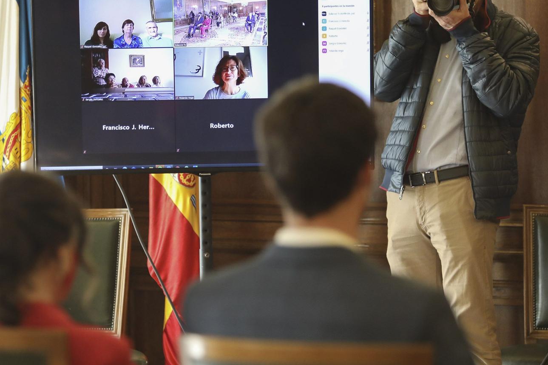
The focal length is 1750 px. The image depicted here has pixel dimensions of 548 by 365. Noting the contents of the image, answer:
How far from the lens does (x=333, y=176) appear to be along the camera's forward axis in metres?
2.47

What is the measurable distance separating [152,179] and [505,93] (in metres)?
2.34

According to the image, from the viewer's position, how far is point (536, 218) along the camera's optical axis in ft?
24.2

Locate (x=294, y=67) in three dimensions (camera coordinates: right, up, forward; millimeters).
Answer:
(74, 410, 6230)

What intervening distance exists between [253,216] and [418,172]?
2451 mm

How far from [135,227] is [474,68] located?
1.54 meters

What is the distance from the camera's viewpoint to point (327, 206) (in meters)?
2.50

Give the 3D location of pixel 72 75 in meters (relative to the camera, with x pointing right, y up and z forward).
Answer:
(-0.72, 0.38, 6.23)

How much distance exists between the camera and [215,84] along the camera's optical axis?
620 cm

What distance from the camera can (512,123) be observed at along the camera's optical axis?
6259 mm

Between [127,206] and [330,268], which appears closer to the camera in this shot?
[330,268]

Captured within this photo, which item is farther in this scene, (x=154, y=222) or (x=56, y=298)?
(x=154, y=222)

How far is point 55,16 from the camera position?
622cm

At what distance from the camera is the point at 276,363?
7.09ft

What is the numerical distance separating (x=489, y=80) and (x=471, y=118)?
230 millimetres

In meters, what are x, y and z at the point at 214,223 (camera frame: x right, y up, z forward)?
(-0.30, -0.21, 8.75)

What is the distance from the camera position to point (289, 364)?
7.05 ft

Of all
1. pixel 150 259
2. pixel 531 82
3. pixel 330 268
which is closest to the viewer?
pixel 330 268

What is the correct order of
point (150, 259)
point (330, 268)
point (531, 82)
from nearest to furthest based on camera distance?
point (330, 268), point (531, 82), point (150, 259)

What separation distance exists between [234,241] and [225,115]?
254cm

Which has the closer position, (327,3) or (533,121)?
(327,3)

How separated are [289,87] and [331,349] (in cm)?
55

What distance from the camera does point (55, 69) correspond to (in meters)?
6.22
